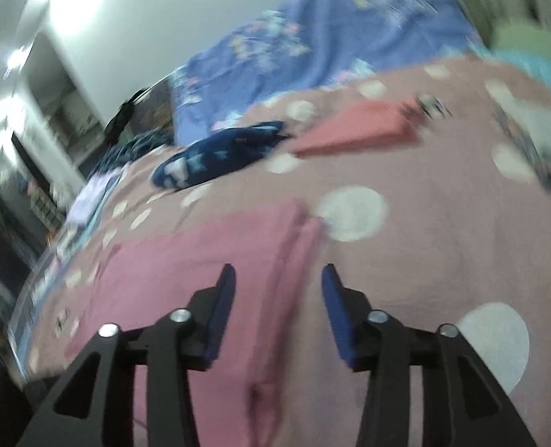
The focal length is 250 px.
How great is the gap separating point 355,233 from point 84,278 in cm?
66.5

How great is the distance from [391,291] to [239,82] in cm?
109.4

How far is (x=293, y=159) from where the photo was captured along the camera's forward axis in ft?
1.221

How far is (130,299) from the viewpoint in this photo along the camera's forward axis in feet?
1.062

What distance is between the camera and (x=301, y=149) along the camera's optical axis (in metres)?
0.359

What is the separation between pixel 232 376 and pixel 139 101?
61.86 inches

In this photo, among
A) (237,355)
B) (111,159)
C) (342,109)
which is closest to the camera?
(237,355)

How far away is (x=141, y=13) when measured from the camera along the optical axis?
92.6cm

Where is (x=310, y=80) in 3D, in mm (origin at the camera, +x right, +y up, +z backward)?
(140, 569, -862)

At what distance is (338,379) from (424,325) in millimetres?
67

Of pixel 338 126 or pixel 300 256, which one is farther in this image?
pixel 338 126

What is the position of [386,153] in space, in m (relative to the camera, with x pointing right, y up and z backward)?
(0.137, 0.084, -0.272)

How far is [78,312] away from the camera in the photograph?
0.390 m

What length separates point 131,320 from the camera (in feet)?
0.947

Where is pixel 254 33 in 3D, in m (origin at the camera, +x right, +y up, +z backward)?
(-0.097, 0.843, -0.862)

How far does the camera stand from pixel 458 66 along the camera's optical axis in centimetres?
39.9

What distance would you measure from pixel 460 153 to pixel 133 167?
102.9 centimetres

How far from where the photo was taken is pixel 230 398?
162 millimetres

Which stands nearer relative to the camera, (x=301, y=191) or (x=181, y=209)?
(x=301, y=191)

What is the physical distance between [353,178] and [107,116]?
2087 millimetres

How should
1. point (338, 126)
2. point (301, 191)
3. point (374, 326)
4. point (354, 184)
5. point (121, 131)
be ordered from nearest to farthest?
point (374, 326), point (354, 184), point (301, 191), point (338, 126), point (121, 131)

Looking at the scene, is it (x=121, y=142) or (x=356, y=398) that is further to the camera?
(x=121, y=142)

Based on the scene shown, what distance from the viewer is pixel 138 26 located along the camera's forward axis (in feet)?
3.247
